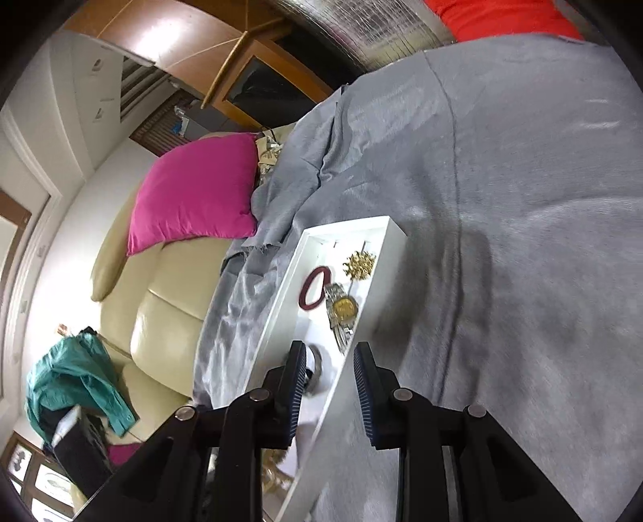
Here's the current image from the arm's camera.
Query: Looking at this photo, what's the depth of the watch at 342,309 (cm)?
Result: Roughly 25.2 cm.
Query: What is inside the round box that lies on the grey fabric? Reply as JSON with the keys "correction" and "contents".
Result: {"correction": "The box is rectangular, not round", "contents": ["a wristwatch", "a dark red band", "a gold-coloured spiky ornament", "other small items"]}
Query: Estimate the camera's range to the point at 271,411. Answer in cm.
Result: Roughly 7.5 cm.
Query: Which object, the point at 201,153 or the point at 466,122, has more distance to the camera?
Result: The point at 201,153.
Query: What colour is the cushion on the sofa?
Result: Bright pink
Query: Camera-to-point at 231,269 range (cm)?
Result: Roughly 56.5 cm.
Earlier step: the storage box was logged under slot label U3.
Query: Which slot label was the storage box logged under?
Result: The storage box was logged under slot label U3.
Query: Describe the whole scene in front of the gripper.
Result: A black gripper reaches toward an open, light-coloured box of small items, including a wristwatch and a ring-shaped band, resting on a large fabric-covered surface. Beyond it is a padded sofa with a cushion and some bunched clothing on it. Wooden furniture stands at the top of the view, and the room appears tilted sideways.
